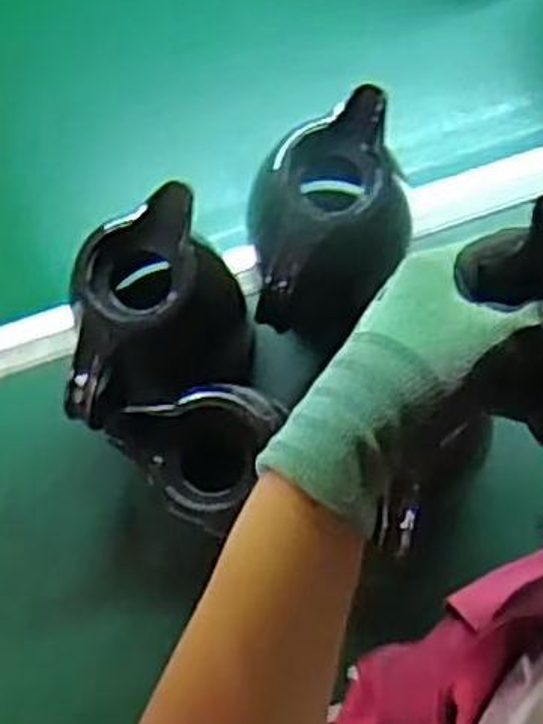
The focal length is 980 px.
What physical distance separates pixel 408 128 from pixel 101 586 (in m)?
0.466

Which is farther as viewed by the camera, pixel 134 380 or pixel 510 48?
pixel 510 48

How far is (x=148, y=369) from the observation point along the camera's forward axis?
0.672 metres

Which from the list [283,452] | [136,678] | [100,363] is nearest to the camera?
[283,452]

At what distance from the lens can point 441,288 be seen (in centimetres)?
40.0

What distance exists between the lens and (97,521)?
0.781m

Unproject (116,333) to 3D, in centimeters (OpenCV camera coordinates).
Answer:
(-10.0, -1.9, 63.5)

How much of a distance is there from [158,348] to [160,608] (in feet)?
0.690

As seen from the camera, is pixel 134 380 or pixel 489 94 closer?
pixel 134 380

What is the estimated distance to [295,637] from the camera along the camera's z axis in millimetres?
378

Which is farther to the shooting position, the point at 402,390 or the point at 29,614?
the point at 29,614

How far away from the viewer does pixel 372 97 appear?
2.115 feet

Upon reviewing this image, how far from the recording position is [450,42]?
0.891 metres

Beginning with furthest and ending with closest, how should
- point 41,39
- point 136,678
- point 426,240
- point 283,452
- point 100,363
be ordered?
1. point 41,39
2. point 426,240
3. point 136,678
4. point 100,363
5. point 283,452

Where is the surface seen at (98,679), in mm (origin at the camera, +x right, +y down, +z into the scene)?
(-130, 239, 750)

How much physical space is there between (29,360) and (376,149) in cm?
34.6

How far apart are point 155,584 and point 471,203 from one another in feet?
1.332

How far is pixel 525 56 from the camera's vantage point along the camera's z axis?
878 millimetres

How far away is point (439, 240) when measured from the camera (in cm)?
83.1

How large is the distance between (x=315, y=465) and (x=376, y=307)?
0.080 m

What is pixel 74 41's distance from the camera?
1.000 m

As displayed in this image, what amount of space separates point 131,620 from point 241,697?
0.410 m

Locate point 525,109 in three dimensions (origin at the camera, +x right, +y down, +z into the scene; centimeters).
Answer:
(23.1, -22.9, 87.3)
